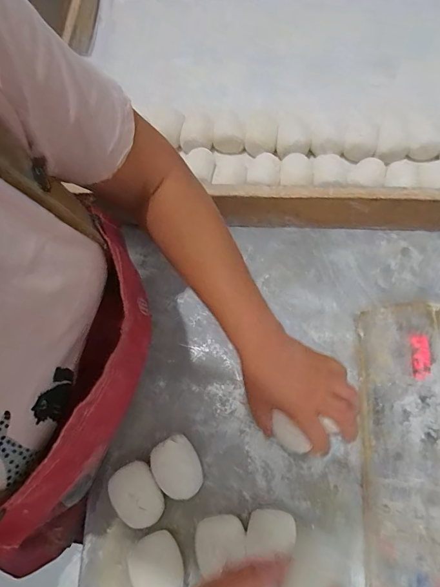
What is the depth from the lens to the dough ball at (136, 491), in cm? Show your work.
Edges: (121, 467), (150, 526)
True size across the line of sight ≈ 7.1 cm
Size in pixels = √((150 - 121)² + (526 - 467)²) = 66 px
Focal length ≈ 370 px
Distance from the camera = focal length × true size / size in pixels = 370 × 7.1 / 66 = 39.8 cm
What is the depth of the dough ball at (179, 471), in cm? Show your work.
Edges: (162, 441), (192, 497)
True size across the line of sight ≈ 7.2 cm
Size in pixels = √((192 - 162)² + (497 - 441)²) = 64 px
Distance from the camera = focal length × true size / size in pixels = 370 × 7.2 / 64 = 41.6 cm
